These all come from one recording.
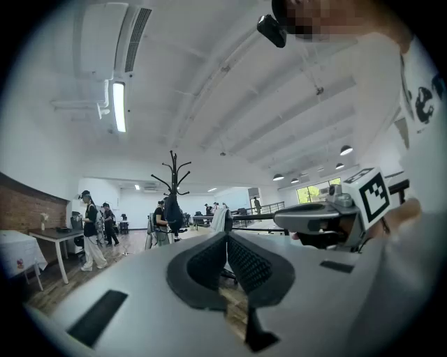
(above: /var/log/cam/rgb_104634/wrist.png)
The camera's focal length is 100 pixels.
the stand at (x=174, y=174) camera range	0.92 meters
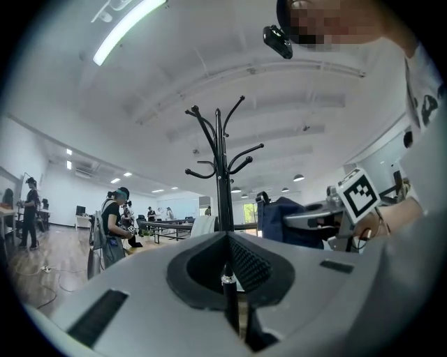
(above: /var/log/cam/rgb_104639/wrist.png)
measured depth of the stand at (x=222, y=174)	0.38 meters
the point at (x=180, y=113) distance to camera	2.30 meters
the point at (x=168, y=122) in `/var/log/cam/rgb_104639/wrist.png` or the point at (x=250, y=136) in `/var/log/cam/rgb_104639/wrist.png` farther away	the point at (x=250, y=136) in `/var/log/cam/rgb_104639/wrist.png`
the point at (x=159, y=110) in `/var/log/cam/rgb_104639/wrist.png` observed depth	1.96 meters
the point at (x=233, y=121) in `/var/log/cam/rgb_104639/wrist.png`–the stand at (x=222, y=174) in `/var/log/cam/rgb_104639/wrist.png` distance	2.85 meters
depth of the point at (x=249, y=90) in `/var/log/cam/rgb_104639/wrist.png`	1.90 meters
